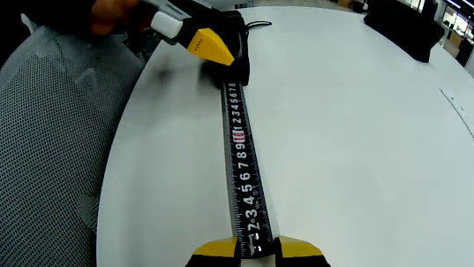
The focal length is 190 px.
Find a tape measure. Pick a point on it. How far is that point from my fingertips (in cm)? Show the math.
Where the fingertips would meet: pixel (258, 235), depth ≈ 12.5 cm
Tape measure: pixel (248, 206), depth ≈ 12.6 cm
Forward = object depth - fingertip depth = 12.6 - 12.5 = 0.1 cm
Right of the fingertips ≈ -0.7 cm
Down from the fingertips ≈ -2.3 cm
Distance = √(forward² + right² + down²) = √(0.1² + (-0.7)² + (-2.3)²) = 2.4 cm
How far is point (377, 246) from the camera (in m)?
0.112
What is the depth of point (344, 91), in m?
0.211
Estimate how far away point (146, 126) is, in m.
0.195
